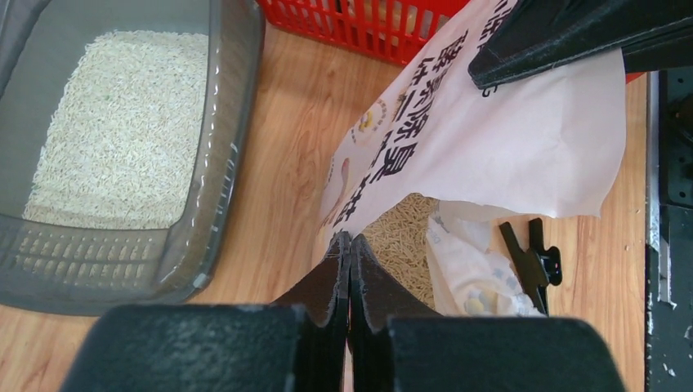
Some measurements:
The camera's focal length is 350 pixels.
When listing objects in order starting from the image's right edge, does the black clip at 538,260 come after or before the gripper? before
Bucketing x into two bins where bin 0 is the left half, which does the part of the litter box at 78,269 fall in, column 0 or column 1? column 0
